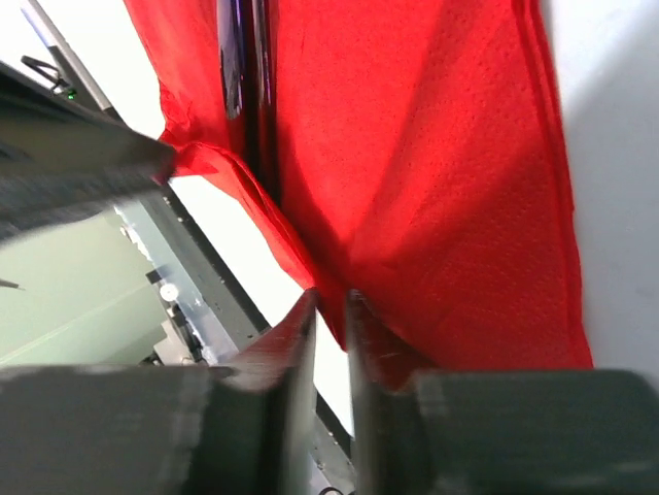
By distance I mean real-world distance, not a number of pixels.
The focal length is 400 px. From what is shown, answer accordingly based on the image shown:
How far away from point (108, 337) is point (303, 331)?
6.264 feet

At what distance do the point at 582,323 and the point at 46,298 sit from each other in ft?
5.81

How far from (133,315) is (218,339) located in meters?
1.40

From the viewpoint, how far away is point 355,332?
10.1cm

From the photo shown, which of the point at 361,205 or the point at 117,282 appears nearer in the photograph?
the point at 361,205

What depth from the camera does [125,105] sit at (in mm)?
346

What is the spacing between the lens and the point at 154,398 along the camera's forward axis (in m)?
0.03

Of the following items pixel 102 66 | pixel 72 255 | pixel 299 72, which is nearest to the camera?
pixel 299 72

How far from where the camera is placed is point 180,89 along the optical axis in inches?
7.59

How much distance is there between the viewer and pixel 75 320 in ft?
5.15

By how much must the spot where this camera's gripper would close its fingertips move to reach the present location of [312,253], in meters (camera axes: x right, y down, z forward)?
(-0.007, -0.016, 0.008)

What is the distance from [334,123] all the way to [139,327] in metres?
1.93

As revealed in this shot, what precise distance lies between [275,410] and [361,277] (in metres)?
0.09

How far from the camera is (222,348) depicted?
0.56 meters

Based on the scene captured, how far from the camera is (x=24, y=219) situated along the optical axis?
109mm

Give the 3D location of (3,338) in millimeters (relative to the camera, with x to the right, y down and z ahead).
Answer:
(-1181, 316, 1422)

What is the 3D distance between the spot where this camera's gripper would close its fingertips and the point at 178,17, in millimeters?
127

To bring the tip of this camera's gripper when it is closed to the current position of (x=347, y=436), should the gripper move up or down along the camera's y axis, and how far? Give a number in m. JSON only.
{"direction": "down", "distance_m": 0.115}

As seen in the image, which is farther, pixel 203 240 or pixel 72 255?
pixel 72 255

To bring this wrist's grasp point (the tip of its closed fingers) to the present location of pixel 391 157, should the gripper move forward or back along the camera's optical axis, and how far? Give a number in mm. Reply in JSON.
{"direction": "back", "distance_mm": 50}

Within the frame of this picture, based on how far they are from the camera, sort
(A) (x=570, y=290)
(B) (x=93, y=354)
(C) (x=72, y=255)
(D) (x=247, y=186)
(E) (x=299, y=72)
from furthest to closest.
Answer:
(B) (x=93, y=354), (C) (x=72, y=255), (D) (x=247, y=186), (E) (x=299, y=72), (A) (x=570, y=290)

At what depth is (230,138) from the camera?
158mm

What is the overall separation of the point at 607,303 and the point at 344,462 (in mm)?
280

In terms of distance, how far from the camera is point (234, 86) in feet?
0.46

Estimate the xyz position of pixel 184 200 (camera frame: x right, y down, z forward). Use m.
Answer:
(-0.123, -0.041, 0.330)

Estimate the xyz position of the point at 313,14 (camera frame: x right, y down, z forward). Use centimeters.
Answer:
(-0.5, -5.8, 9.8)

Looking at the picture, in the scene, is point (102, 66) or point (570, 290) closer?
point (570, 290)
